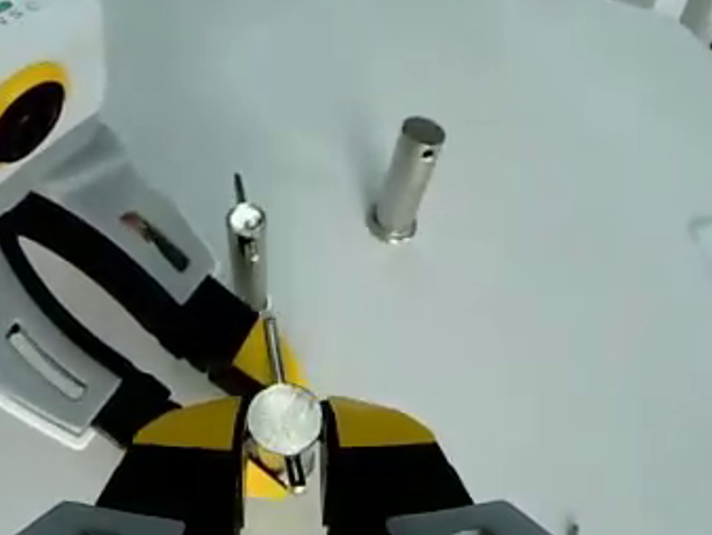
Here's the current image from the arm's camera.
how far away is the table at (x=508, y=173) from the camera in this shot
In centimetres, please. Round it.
It's roughly 27 cm from the lens.
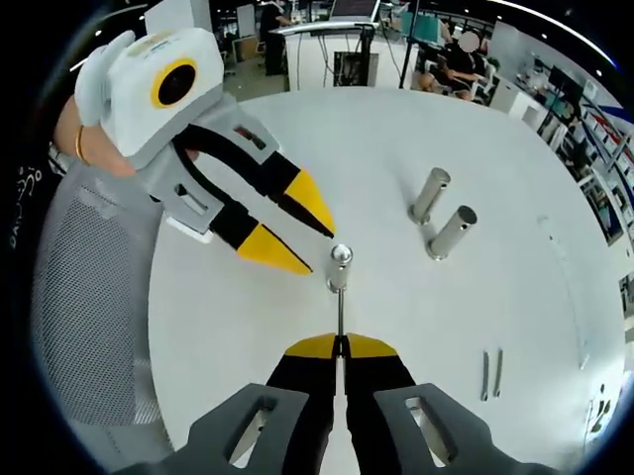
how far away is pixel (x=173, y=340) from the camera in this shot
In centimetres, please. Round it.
It's roughly 14 cm from the lens.
